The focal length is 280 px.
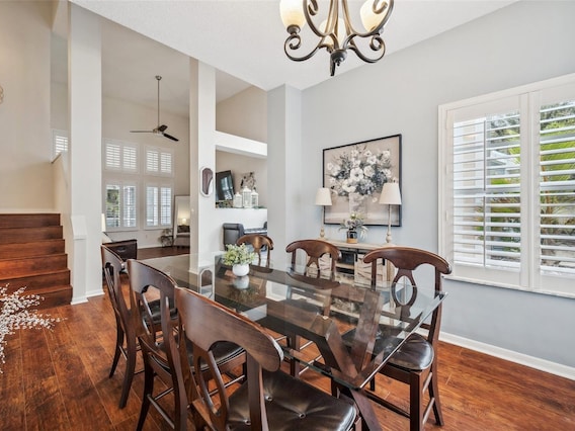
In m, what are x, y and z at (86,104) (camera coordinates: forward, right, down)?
(3.83, -2.78, -1.53)

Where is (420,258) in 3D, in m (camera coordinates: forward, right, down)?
(1.86, 0.87, 0.28)

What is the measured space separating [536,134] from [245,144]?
208 inches

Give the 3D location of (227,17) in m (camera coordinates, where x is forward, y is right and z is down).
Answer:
(2.54, -0.55, -1.80)

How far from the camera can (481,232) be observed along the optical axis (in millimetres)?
2508

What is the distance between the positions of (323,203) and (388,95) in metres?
1.40

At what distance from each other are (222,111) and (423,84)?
7.17 metres

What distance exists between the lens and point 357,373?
1096 mm

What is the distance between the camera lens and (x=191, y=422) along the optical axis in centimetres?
167

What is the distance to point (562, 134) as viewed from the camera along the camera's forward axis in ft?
7.04

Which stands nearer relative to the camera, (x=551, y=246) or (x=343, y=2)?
(x=343, y=2)

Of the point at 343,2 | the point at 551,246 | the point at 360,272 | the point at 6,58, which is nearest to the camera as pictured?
the point at 343,2

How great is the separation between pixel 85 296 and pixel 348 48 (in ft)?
14.1

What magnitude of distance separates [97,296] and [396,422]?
13.1 ft

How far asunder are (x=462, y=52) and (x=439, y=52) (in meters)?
0.20

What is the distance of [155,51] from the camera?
554cm

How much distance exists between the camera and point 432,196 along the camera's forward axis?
9.20ft

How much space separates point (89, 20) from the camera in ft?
12.6

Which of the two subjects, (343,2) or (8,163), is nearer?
(343,2)

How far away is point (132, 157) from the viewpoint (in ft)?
27.8

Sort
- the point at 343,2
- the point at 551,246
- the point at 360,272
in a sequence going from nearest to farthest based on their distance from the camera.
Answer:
1. the point at 343,2
2. the point at 551,246
3. the point at 360,272

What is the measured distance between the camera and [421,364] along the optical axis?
4.60 feet
